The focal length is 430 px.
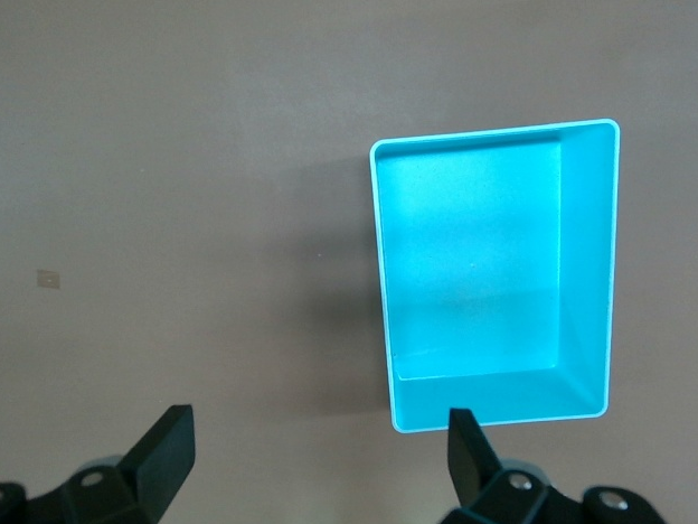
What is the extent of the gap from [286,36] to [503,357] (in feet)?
1.57

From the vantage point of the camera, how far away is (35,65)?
504 millimetres

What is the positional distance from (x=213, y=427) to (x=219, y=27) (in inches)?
20.11

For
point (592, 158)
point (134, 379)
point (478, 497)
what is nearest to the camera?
point (478, 497)

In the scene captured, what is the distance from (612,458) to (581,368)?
0.20 meters

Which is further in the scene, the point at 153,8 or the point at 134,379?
the point at 134,379

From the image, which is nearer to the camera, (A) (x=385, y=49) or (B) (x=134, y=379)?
(A) (x=385, y=49)

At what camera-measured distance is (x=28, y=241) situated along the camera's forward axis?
1.804ft

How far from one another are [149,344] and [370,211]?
34.3cm

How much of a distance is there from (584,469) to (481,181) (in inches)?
17.14

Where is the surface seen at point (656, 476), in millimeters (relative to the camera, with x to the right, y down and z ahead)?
(435, 304, 603)

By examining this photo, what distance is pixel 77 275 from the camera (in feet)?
1.83

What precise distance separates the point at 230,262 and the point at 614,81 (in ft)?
1.66

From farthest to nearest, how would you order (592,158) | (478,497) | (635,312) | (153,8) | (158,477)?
(635,312)
(153,8)
(592,158)
(158,477)
(478,497)

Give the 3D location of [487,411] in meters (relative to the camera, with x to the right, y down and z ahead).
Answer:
(0.161, 0.174, 0.501)

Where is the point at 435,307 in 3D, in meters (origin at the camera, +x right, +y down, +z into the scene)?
(0.111, 0.058, 0.555)

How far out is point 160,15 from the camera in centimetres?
48.9

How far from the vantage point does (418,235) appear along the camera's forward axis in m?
0.54

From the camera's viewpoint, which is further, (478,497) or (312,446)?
(312,446)

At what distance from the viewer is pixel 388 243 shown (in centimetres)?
53.9

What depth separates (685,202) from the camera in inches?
20.46

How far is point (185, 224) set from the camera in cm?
54.1

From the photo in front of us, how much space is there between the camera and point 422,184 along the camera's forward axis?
52.2 cm
